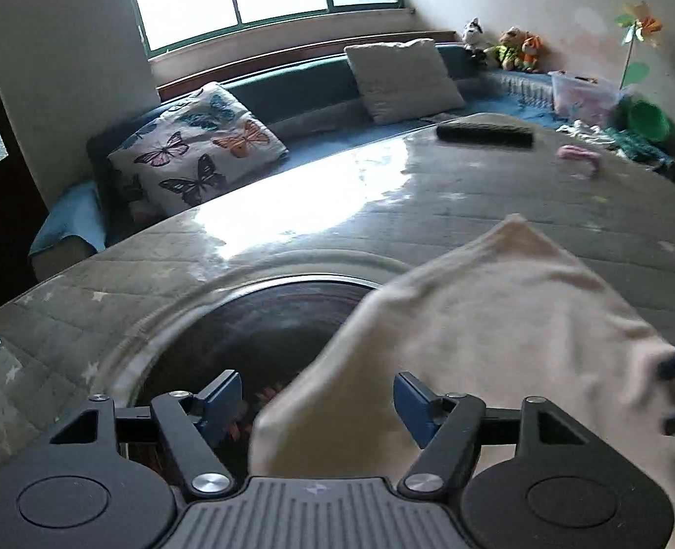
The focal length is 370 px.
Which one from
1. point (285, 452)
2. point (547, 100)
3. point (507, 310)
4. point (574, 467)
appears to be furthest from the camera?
point (547, 100)

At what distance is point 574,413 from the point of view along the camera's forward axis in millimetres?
167

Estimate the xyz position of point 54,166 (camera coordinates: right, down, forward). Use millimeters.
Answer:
(-1405, -563, 1372)

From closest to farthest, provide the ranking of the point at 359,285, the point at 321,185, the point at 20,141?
the point at 359,285, the point at 321,185, the point at 20,141

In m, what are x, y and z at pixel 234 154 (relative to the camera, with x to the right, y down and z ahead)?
(-0.400, -0.477, 1.355)

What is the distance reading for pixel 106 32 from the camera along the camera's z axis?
1.20 meters

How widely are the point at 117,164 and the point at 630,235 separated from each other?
1613mm

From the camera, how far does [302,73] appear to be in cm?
164.5

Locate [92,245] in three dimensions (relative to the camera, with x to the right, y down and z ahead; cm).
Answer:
(-77.1, -10.2, 96.9)

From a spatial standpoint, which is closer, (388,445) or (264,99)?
(388,445)

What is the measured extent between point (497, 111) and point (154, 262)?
191.4 centimetres

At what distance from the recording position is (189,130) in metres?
1.34

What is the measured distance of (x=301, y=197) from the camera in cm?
43.9

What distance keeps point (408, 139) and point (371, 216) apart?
0.25 m

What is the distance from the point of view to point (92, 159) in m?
1.37

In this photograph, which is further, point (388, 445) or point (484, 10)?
point (484, 10)

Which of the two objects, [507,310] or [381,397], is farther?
[507,310]

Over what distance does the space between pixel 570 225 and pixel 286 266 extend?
289mm

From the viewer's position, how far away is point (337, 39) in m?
2.28

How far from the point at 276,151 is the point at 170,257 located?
47.24 inches

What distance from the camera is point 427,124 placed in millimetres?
1693

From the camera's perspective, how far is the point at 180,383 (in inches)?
9.58

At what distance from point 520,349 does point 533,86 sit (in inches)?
82.46
